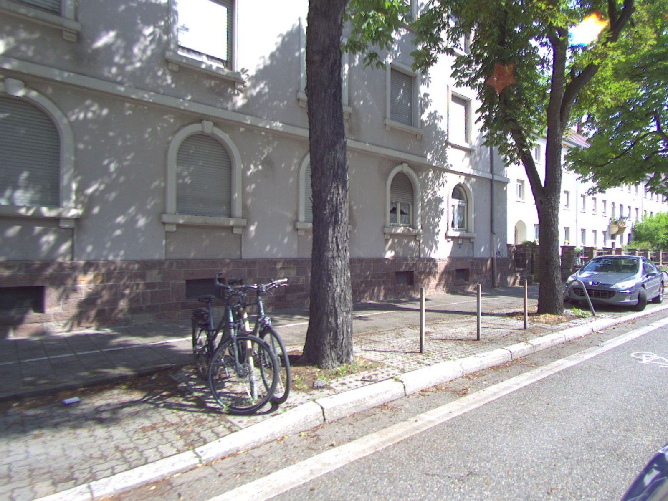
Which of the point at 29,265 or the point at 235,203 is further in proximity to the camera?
the point at 235,203

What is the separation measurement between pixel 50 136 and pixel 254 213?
3834mm

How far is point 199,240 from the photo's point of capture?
8.35 meters

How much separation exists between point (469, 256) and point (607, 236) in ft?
113

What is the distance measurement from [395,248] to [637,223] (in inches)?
1837

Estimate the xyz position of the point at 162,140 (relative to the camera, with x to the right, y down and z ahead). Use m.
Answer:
(-3.24, -2.00, 7.86)

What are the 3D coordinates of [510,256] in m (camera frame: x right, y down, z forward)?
(6.89, 0.24, 16.09)

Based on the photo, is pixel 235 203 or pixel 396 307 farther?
pixel 396 307

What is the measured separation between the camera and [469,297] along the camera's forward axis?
1212cm

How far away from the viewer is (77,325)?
6.95 meters

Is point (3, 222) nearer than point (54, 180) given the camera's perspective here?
Yes

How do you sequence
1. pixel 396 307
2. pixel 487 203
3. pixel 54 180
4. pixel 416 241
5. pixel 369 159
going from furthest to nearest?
pixel 487 203, pixel 416 241, pixel 369 159, pixel 396 307, pixel 54 180

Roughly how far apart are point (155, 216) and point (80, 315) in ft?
6.77

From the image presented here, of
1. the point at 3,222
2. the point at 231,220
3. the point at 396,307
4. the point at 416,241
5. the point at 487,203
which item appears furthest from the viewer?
the point at 487,203

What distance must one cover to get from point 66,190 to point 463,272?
1181 centimetres

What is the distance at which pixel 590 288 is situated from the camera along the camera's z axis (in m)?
11.2

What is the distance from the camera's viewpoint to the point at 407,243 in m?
12.4

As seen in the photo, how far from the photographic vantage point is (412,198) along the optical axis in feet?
41.5

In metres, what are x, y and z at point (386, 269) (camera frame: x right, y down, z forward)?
(1.50, 0.53, 11.67)

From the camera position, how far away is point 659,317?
978 cm

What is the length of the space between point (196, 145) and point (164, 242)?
203cm

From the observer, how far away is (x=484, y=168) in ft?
49.4

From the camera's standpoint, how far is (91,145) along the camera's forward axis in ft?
23.3
